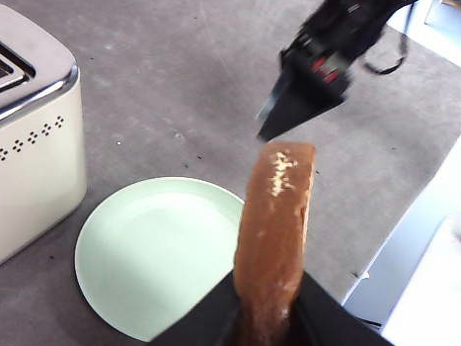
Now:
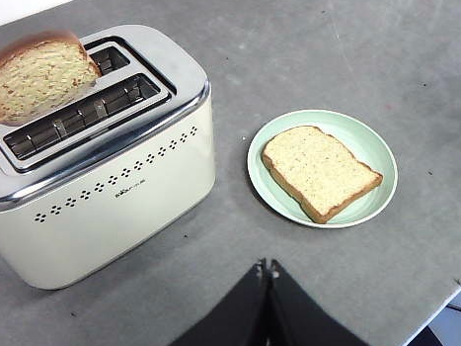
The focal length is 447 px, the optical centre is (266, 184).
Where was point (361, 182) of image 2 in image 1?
hidden
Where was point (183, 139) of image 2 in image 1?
[45, 132]
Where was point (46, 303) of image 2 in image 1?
out of view
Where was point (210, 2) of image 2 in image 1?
[68, 0]
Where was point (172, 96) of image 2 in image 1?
[29, 78]
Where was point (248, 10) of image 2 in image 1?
[113, 11]
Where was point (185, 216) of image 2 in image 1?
[50, 234]
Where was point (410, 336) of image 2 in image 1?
hidden
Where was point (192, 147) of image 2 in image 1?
[58, 143]
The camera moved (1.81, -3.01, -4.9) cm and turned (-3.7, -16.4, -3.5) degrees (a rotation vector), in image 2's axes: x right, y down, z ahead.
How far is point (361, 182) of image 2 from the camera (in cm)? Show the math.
In image 1: hidden, so can't triangulate
Estimated depth ≈ 58.4 cm
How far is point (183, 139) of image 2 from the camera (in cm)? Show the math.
In image 1: (45, 132)
Lens distortion: small
Without the rotation = (45, 132) rotated by (3.7, 16.4, 3.5) degrees = (191, 100)
Parallax in y = 100 - 139 = -39 px
Pixels from centre = 100 - 184 = -84 px
Depth = (focal length * move down - pixels from centre * move ahead) / parallax = (447 * (-3.01) - (-84) * (-4.9)) / (-39) = (-1345.47 - 411.6) / (-39) = -1757.07 / (-39) = 45.1 cm
